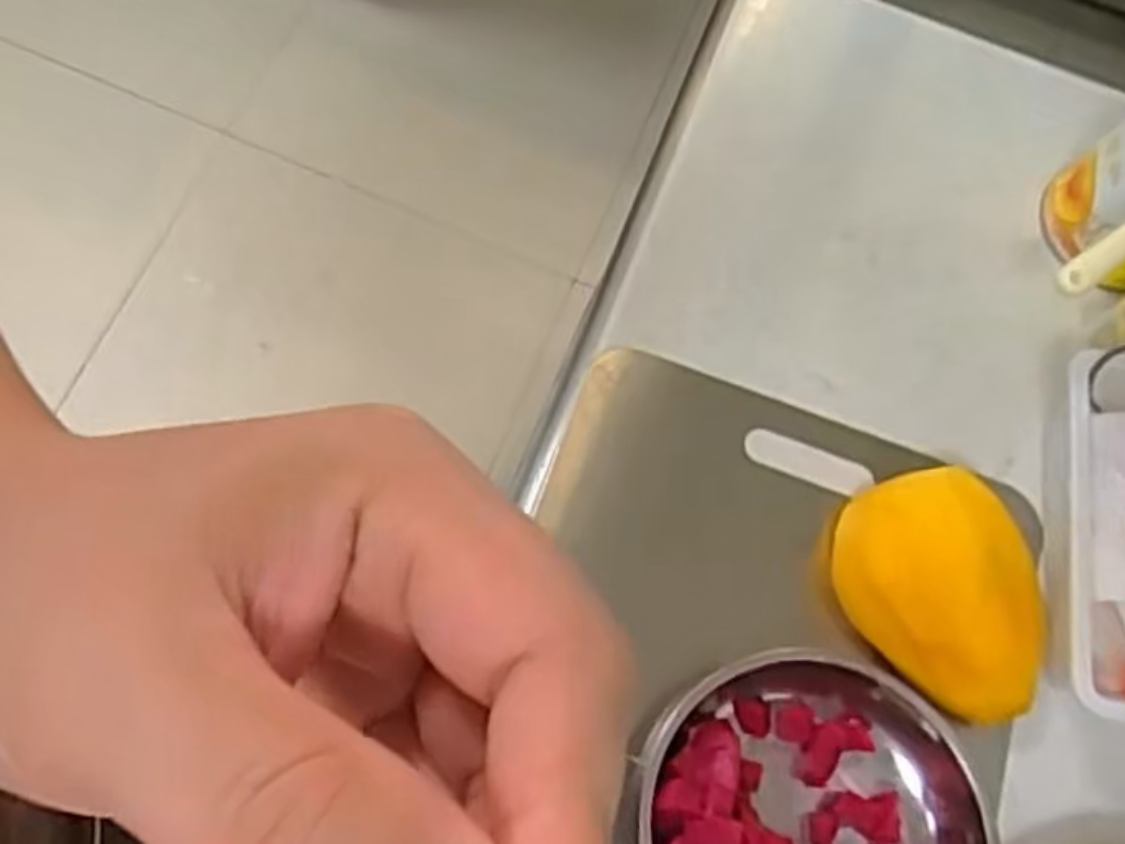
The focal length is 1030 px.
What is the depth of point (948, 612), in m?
0.56
